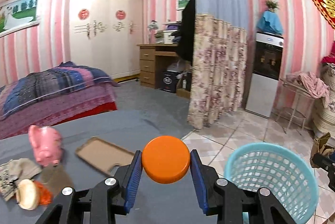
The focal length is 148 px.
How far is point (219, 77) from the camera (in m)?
1.132
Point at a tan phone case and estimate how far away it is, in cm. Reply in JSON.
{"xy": [105, 155], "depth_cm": 29.7}
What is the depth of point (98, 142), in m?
0.332
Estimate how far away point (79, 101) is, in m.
1.059
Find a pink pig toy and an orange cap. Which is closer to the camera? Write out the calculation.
Pink pig toy: pixel (45, 144), depth ≈ 22.6 cm
Orange cap: pixel (165, 159), depth ≈ 10.5 cm
Comparison: 10.5 < 22.6
Closer: orange cap
